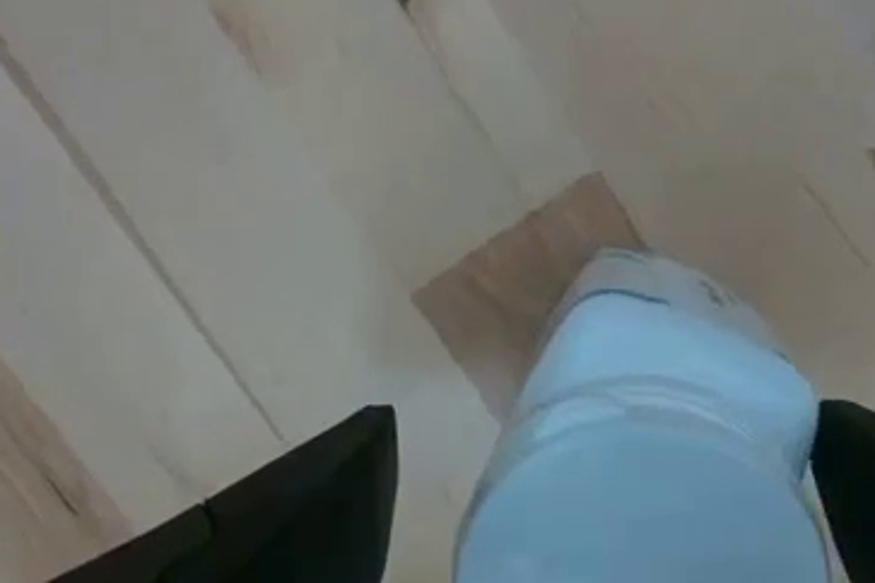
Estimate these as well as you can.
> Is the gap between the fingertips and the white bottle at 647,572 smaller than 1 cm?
No.
